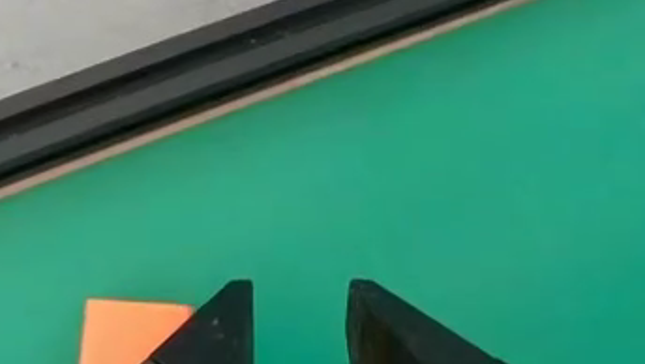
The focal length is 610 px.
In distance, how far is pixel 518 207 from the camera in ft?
0.652

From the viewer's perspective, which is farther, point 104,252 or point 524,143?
point 524,143

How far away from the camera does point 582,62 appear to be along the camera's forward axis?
215 millimetres

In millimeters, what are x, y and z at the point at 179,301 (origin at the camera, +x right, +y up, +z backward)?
(-42, -35, -173)

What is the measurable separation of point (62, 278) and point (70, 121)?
0.046 metres

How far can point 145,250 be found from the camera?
0.572 ft

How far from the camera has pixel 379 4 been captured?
19.1 centimetres

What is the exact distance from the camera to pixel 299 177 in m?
0.188

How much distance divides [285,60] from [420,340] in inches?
4.68

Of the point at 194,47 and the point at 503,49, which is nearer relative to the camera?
the point at 194,47

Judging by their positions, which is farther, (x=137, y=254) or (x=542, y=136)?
(x=542, y=136)

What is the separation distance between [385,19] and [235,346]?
13.6 cm

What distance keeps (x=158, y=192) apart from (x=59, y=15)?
0.769 metres

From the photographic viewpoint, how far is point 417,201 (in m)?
0.193

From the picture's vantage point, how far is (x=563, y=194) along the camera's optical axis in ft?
0.664

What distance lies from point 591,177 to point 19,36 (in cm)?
82.5

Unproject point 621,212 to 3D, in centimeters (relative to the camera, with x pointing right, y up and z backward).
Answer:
(9.4, -1.0, -20.4)

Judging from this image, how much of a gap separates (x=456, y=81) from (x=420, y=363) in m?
0.145

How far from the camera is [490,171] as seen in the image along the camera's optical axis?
0.200m

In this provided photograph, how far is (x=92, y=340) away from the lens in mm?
155

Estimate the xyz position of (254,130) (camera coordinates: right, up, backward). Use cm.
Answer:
(-2.2, 1.6, -19.0)
